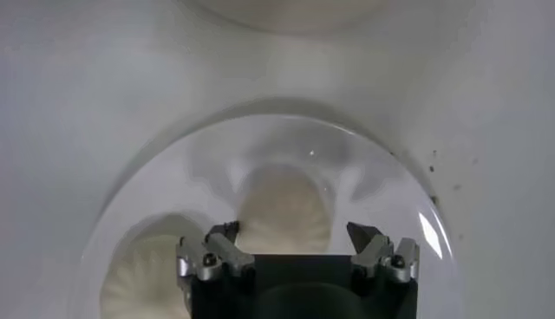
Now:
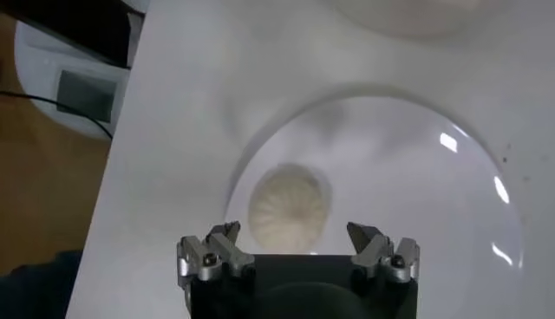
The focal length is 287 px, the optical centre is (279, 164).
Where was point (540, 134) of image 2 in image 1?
[467, 134]
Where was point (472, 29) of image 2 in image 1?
[375, 17]
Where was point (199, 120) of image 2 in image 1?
[35, 171]
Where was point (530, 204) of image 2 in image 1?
[466, 217]
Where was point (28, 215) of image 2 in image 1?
out of view
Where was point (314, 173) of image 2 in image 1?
[198, 221]
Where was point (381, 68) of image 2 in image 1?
[272, 75]
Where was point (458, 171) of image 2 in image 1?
[379, 191]
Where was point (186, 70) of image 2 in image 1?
[10, 106]
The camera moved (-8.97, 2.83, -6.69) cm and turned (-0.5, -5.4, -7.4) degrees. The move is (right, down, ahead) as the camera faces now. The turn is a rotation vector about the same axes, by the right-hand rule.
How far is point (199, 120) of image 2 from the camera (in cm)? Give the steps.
In image 1: (35, 171)
Lens distortion: small
Corrected for the turn = (35, 171) rotated by (0.5, 5.4, 7.4) degrees = (79, 140)
Shift in x = 79 - 199 = -120 px
Pixels from centre = 79 - 279 = -200 px
Depth = (focal length × move right - pixels from centre × move ahead) / shift = (287 × (-8.97) - (-200) × (-6.69)) / (-120) = (-2574.39 - 1338) / (-120) = -3912.39 / (-120) = 32.6 cm
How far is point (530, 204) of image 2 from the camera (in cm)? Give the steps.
In image 1: (466, 217)
Lens distortion: small
Corrected for the turn = (466, 217) rotated by (0.5, 5.4, 7.4) degrees = (498, 245)
Shift in y = 245 - 204 = 41 px
Pixels from centre = 245 - 164 = 81 px
Depth = (focal length × move down - pixels from centre × move ahead) / shift = (287 × 2.83 - 81 × (-6.69)) / 41 = (812.21 - (-541.89)) / 41 = 1354.1 / 41 = 33.0 cm
